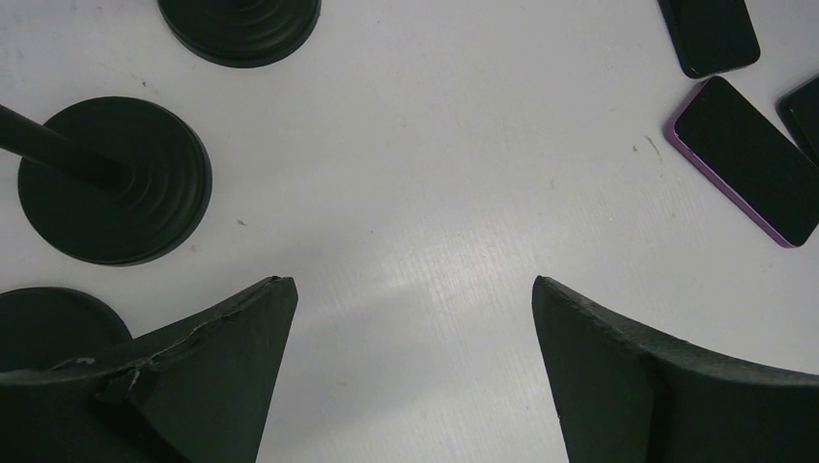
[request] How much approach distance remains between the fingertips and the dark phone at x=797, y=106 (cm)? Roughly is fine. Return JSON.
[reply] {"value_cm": 23}
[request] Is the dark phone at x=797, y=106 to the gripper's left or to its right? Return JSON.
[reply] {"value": "right"}
